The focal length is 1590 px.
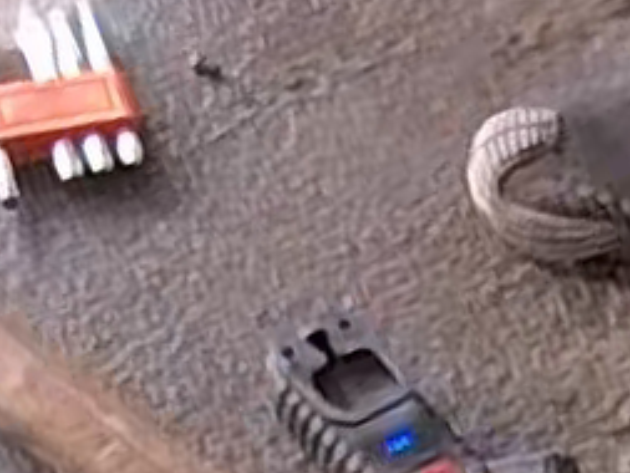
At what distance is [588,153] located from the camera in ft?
2.032

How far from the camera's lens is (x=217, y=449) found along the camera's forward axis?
0.556m

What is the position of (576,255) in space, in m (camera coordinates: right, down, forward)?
(0.100, 0.007, 0.617)

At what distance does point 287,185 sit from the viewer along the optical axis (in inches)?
25.96

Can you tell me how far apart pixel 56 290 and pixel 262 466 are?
117mm

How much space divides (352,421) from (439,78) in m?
0.233

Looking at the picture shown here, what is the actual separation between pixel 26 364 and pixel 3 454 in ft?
0.118

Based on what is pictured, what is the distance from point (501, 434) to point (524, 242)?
0.095 m

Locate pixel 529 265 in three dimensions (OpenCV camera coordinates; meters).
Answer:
(0.084, 0.011, 0.627)

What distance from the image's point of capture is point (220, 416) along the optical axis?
1.857ft

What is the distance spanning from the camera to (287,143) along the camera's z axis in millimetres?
681

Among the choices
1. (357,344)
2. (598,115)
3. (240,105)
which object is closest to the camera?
(357,344)

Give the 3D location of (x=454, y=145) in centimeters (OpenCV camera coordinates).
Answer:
(6.0, -3.9, 68.3)

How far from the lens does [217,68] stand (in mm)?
716

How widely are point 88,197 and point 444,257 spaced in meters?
0.146

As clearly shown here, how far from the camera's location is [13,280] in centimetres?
61.3

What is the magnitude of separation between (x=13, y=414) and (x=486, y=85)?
28.5cm

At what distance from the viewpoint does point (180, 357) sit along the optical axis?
587 mm

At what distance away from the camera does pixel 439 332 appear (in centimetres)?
60.3

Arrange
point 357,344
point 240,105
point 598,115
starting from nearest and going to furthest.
point 357,344
point 598,115
point 240,105

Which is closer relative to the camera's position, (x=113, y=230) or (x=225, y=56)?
(x=113, y=230)

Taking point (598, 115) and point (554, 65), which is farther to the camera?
point (554, 65)
